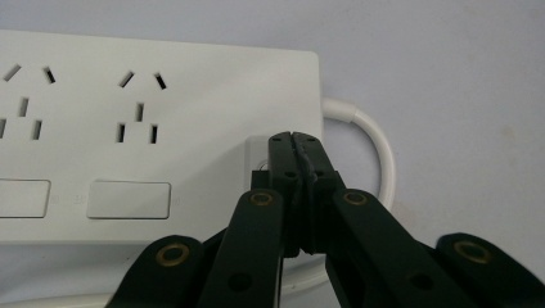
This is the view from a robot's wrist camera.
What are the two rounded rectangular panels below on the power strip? the socket holes
How far off is the strip at pixel (160, 96) from whoever took this picture? 4.6 inches
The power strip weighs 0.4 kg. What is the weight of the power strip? 0.4 kg
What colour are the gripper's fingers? black
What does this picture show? A black robotic gripper with closed fingers is over the end of a white power strip, which lies on a pale grey surface with its cord curving around.
